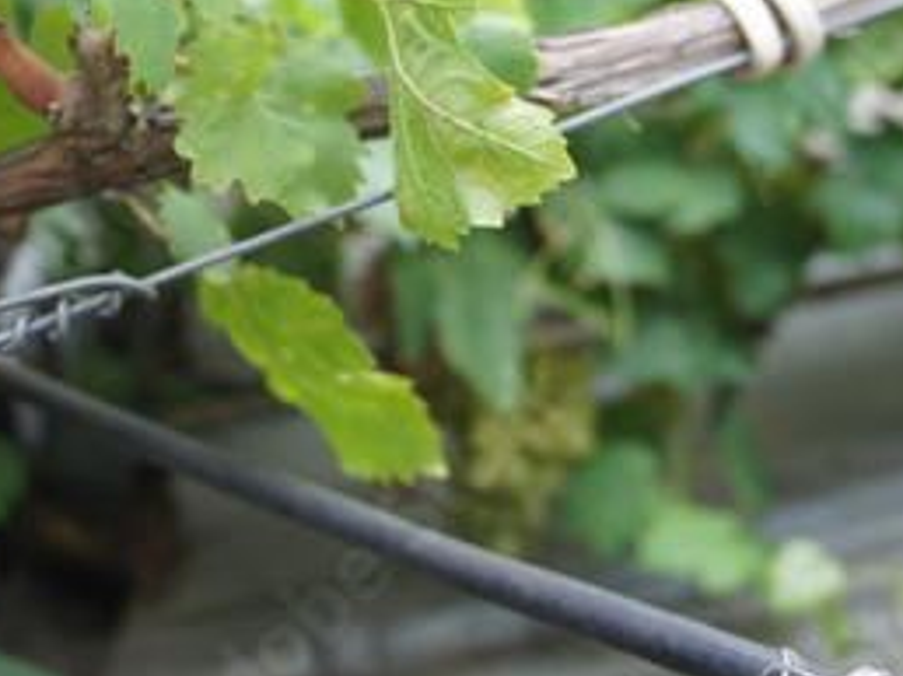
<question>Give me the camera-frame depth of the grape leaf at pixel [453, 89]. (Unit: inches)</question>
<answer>Estimated at 18.7 in.</answer>
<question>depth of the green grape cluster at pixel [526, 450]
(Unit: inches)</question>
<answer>About 41.6 in from the camera.</answer>
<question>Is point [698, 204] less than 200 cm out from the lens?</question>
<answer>Yes.</answer>
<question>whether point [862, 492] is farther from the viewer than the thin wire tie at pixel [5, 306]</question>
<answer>Yes.</answer>
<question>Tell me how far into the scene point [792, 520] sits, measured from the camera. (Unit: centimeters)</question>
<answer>The camera is 110.5 cm from point [792, 520].</answer>
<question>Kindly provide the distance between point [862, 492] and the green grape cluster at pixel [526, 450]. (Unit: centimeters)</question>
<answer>Close to 18.4 cm.</answer>
